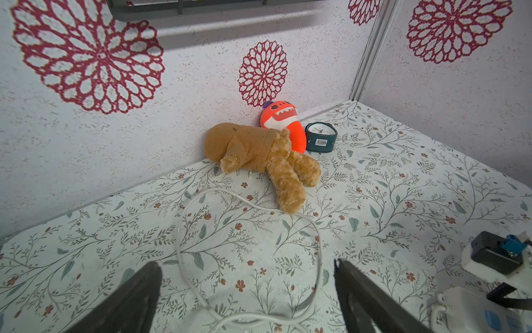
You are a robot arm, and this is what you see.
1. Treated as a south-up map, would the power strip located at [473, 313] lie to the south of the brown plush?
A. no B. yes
A
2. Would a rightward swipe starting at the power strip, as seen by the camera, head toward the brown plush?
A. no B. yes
A
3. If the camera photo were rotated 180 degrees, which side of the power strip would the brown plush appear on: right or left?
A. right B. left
A
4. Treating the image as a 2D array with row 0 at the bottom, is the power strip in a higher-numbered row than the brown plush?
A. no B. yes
A
